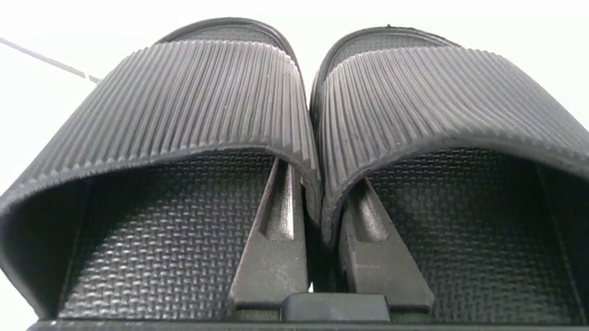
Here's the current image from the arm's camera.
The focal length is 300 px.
**Less than 60 mm from the camera: is that where the spot at [149, 211] is?**
No

**What distance separates the spot at [151, 211] from the camera? No need to be exact.**
About 130 mm

**how far is it the spot at [149, 211] to the spot at [151, 211]
No need to be exact.**
About 1 mm

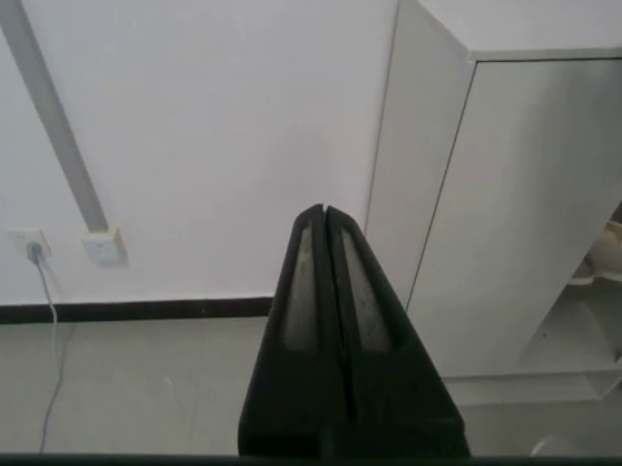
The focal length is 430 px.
**Less than 1800 mm from the camera: is that where the pale slipper @ [610, 253] is?**
Yes

**What distance separates the spot at [114, 339] from the camera? No need to be exact.**
About 1022 mm

**how far is it the pale slipper @ [610, 253] to the spot at [144, 189]
No need to be exact.**
About 877 mm

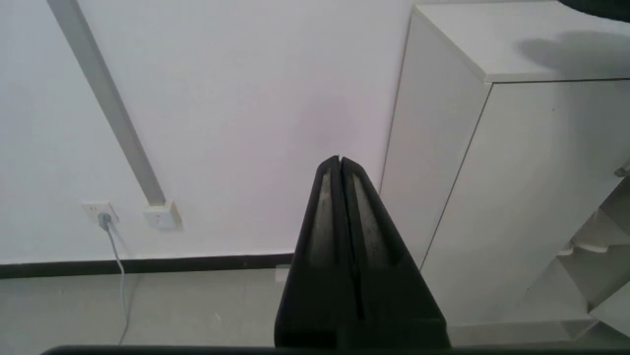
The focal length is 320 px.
**Less than 200 mm from the camera: is that where the cabinet @ [444, 148] is?**
No

**What distance separates the spot at [492, 71] from the camera? No need to be exact.**
About 331 mm

**how far is it the spot at [497, 224] to the cabinet @ [444, 148]
No need to be exact.**
About 156 mm

